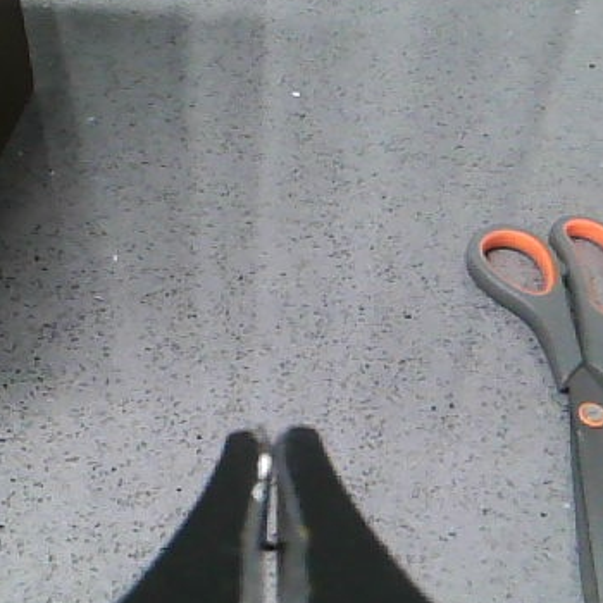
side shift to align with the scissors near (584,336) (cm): right 13.1
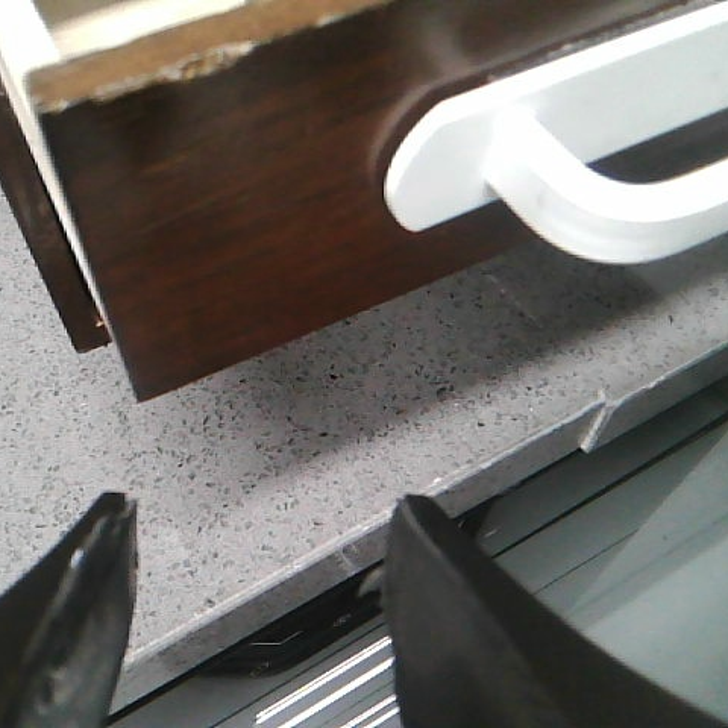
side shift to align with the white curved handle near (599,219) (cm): right 5.7
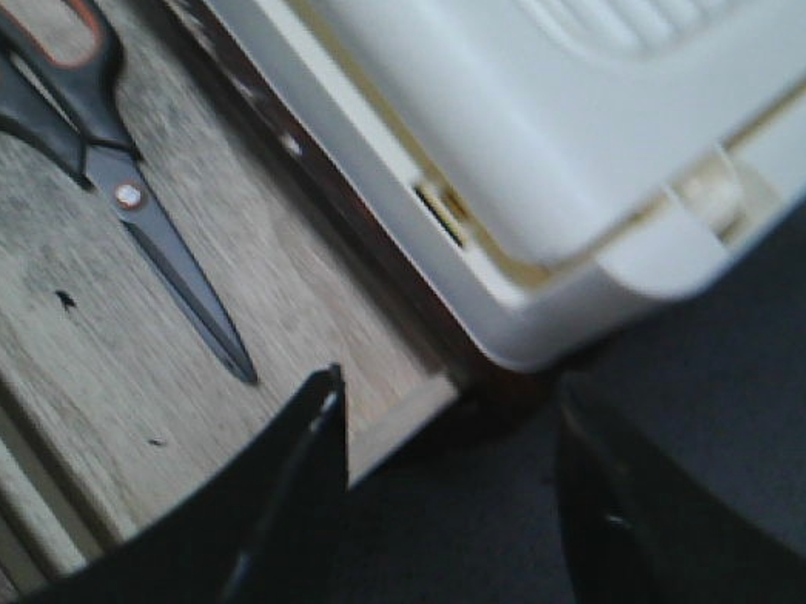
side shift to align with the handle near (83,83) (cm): left 12.7
